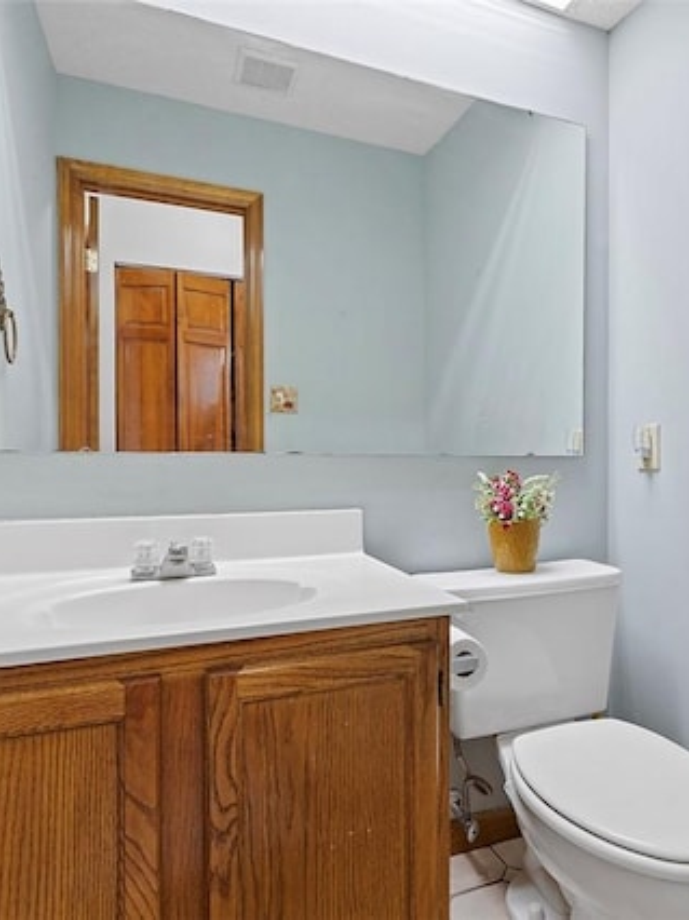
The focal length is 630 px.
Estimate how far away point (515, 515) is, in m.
1.52
